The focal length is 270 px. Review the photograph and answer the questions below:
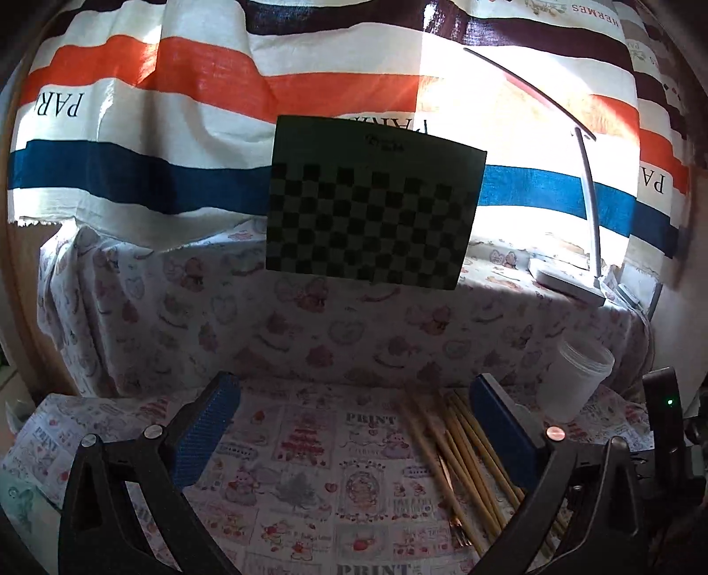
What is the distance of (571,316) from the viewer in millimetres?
289

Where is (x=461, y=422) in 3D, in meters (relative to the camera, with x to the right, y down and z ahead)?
(0.123, 0.143, 0.266)

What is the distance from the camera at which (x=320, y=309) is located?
26.9cm

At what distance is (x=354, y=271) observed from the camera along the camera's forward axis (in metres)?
0.232

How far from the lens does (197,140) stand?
207mm

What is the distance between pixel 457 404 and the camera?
0.293 metres

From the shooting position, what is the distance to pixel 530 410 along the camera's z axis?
11.32 inches

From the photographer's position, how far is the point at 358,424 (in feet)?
0.850

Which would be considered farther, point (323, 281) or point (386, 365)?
point (386, 365)

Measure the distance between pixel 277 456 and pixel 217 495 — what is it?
0.228ft

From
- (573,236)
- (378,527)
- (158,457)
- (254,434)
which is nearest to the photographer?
(158,457)

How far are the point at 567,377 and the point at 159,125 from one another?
552mm

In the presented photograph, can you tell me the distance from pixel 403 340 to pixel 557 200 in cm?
33.6

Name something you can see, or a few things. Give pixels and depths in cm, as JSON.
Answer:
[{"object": "tablecloth", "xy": [283, 447], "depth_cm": 21.8}]

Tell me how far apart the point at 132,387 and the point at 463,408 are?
0.439 meters

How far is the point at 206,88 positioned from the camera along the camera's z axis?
18.0 centimetres

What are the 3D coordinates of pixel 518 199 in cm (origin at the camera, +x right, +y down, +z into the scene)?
(25.6, -14.9, 34.3)

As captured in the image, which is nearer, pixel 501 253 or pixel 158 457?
pixel 158 457
